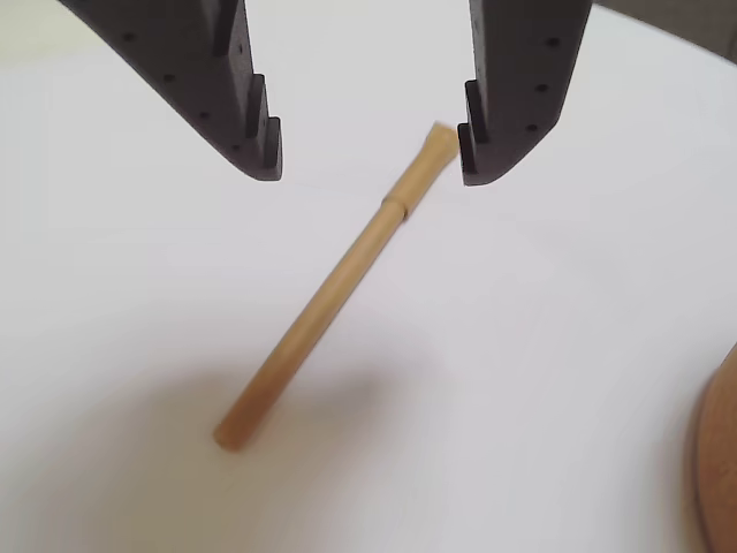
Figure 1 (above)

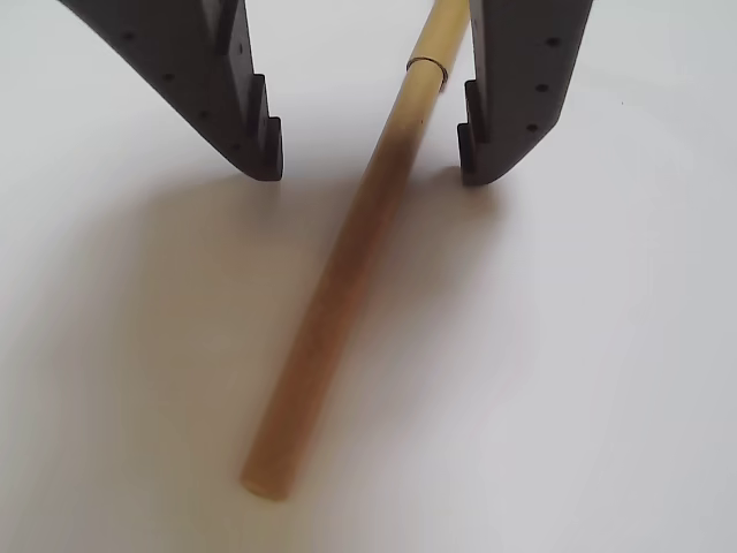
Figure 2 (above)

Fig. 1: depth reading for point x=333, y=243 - 21 centimeters
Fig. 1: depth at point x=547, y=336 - 20 centimeters
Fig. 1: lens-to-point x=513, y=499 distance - 18 centimeters
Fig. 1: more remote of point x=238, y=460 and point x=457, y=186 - point x=457, y=186
